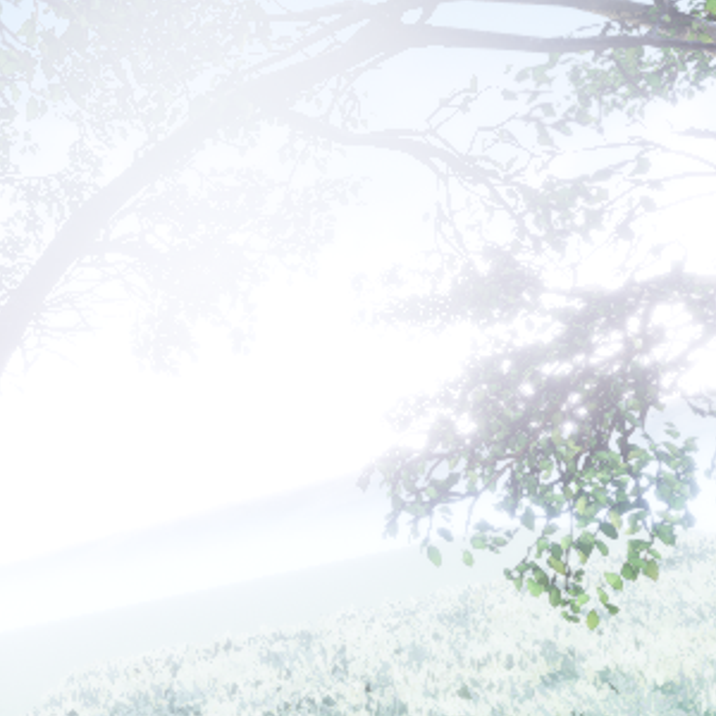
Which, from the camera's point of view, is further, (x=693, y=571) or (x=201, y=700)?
(x=693, y=571)

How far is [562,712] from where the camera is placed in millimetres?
20115

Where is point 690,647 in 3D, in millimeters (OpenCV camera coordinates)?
(8476, 7551, 23828)

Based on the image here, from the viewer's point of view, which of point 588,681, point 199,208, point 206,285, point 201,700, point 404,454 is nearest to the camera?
point 404,454

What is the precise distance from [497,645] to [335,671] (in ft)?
18.1

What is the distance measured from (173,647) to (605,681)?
2346 centimetres

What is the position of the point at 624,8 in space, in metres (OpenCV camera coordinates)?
(3.01, -4.15, 9.36)

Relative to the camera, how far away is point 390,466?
276 inches

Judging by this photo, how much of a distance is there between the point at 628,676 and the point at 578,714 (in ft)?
8.70

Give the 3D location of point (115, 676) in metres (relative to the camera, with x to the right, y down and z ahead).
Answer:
(-11.23, 14.28, 34.80)

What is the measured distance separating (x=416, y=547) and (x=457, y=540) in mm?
3831

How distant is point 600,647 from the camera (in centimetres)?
2490

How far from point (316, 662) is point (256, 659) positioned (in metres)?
4.08

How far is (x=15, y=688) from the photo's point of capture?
127 ft

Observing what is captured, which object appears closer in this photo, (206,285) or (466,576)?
(206,285)

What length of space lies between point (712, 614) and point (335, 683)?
1183 centimetres

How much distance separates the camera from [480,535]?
649cm

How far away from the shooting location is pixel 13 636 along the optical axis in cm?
6636

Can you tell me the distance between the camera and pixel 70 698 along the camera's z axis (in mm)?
30041

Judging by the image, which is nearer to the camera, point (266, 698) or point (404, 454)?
point (404, 454)

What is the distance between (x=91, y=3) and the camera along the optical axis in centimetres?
456

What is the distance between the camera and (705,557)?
123 ft

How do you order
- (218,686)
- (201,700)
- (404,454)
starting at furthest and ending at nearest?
1. (218,686)
2. (201,700)
3. (404,454)
